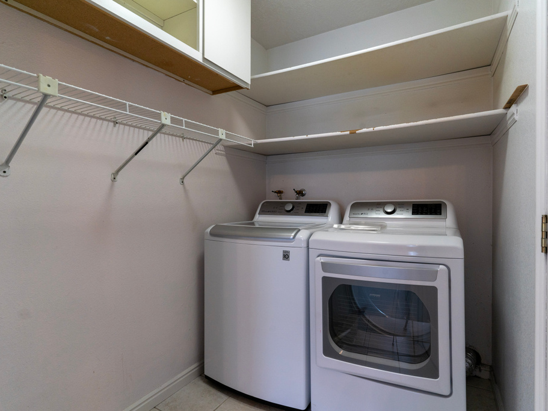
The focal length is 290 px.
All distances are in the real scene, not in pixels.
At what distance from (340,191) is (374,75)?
2.74ft

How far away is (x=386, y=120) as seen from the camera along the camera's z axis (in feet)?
6.67

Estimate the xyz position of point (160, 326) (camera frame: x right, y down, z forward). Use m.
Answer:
(-0.63, 0.68, 1.63)

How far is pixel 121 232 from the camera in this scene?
144 centimetres

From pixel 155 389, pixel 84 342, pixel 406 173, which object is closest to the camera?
pixel 84 342

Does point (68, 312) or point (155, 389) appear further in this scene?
point (155, 389)

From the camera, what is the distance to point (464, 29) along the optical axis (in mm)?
1358

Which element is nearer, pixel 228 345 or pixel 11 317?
pixel 11 317

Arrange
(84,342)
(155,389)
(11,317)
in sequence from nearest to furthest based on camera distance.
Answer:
(11,317) < (84,342) < (155,389)

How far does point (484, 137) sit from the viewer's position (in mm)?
1718

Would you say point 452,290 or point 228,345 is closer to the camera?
point 452,290

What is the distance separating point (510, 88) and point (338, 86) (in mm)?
1051

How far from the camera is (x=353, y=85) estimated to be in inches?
79.9

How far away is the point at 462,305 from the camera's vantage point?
1.16 metres

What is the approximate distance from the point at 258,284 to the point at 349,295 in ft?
1.60

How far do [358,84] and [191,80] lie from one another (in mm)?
1134

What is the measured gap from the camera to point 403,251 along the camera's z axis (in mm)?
1224

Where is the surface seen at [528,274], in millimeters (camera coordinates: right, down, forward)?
(894, 241, 966)

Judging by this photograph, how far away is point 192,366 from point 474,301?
6.01 ft

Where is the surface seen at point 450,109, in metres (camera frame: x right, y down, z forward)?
(1.16, -0.63, 1.83)

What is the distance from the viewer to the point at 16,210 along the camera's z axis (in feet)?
3.60

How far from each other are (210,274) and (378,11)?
6.79 ft

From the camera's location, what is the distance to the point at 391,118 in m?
2.01
